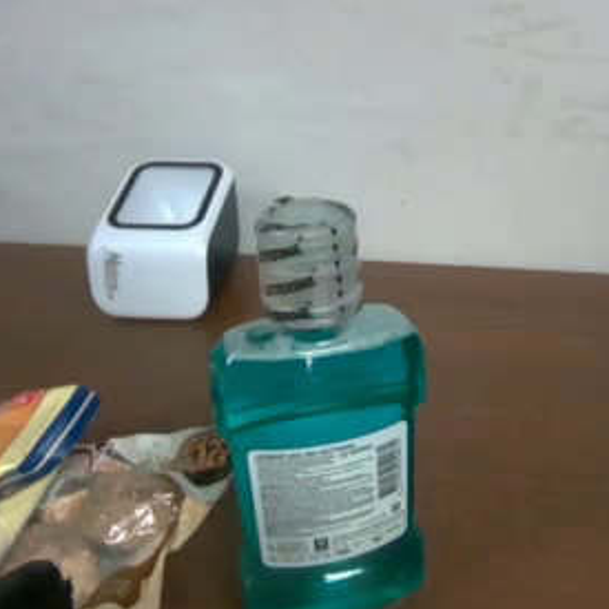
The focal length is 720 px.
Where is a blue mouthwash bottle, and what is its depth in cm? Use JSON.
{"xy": [317, 366], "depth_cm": 23.8}
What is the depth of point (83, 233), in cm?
66.9
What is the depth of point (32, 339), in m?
0.509
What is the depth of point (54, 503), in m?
0.317
